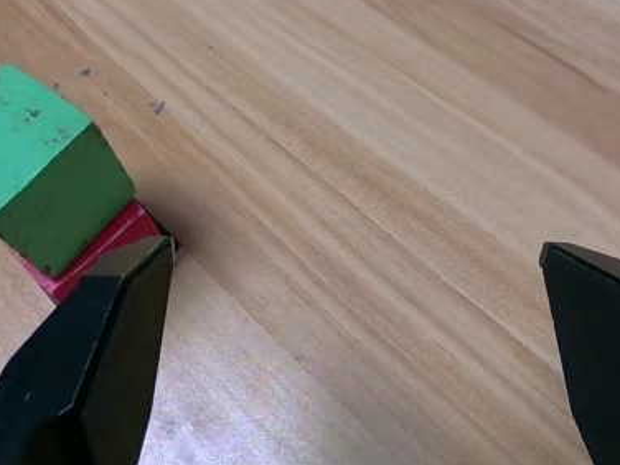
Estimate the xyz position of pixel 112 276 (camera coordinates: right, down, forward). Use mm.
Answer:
(-32, 7, 104)

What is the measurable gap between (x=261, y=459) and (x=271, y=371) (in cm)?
2.8

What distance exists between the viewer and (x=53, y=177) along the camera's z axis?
0.175 metres

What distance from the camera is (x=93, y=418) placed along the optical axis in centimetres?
8.4

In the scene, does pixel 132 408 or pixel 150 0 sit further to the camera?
pixel 150 0

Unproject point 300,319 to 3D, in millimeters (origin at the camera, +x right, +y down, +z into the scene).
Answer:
(-3, 30, 225)

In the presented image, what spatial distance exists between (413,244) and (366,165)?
1.49 inches

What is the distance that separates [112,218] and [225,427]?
0.250ft

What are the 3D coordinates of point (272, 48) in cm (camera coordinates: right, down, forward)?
(-1.6, -8.0, 28.4)

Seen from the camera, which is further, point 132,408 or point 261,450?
point 261,450

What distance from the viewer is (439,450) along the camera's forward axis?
0.201m

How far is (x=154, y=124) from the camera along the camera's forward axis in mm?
270

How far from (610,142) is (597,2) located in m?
0.073

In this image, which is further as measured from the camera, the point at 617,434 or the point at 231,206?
the point at 231,206

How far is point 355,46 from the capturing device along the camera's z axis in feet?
0.918

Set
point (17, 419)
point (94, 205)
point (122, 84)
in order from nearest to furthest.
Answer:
point (17, 419) < point (94, 205) < point (122, 84)

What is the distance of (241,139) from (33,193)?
106 millimetres

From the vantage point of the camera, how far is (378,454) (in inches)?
7.96

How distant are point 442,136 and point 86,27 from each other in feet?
0.566

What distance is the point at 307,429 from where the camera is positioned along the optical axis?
0.208 m

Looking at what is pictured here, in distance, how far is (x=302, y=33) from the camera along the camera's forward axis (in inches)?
11.27

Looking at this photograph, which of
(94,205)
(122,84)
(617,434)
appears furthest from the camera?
(122,84)

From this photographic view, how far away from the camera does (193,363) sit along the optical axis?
8.71 inches
